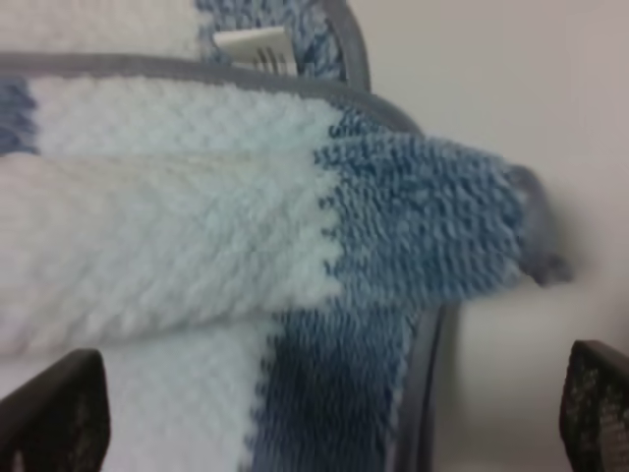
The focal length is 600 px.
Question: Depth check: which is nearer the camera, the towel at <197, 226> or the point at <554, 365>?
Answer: towel at <197, 226>

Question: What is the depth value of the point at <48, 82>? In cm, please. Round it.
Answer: 18

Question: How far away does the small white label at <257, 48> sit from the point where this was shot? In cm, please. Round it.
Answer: 18

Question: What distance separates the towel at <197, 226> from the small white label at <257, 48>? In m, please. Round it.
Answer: 0.07

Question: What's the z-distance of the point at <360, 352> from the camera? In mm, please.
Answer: 185

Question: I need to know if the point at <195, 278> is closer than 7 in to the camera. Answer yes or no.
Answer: Yes

